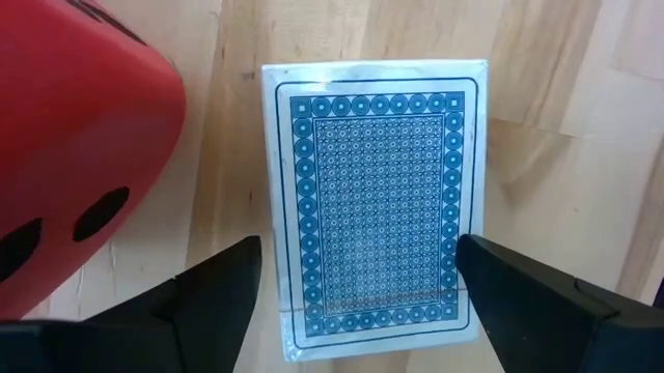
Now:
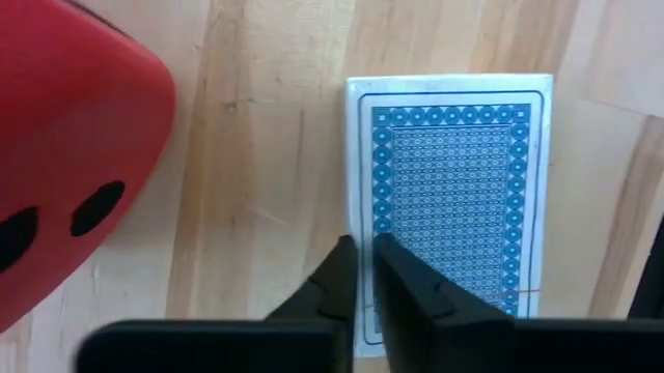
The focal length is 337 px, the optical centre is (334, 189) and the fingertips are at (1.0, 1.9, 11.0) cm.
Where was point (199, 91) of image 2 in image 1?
[217, 62]
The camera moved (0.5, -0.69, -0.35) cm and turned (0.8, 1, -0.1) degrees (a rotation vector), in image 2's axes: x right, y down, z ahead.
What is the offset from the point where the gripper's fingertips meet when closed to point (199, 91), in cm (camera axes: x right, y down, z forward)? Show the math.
Same point in image 1: (217, 62)
Lens distortion: small
Without the rotation = (217, 62) rotated by (-0.8, -1, 0.1) degrees = (211, 66)
Disparity in y = 66 - 91 = -25 px
Pixels from centre = 66 - 189 = -123 px
Depth = (focal length * move down - pixels from centre * move ahead) / disparity = (337 * (-0.69) - (-123) * (-0.35)) / (-25) = (-232.53 - 43.05) / (-25) = -275.58 / (-25) = 11.0 cm
Right of the camera = (x - centre x) * depth / focal length = (199 - 334) * 11.0 / 337 = -4.4 cm
Down from the camera = (y - centre y) * depth / focal length = (91 - 189) * 11.0 / 337 = -3.2 cm
From the fingertips = (right, down, depth) - fingertips = (-4.4, -3.2, 11.0) - (1.0, 1.9, 11.0) = (-5.4, -5.1, 0.0) cm
Between the fingers? no
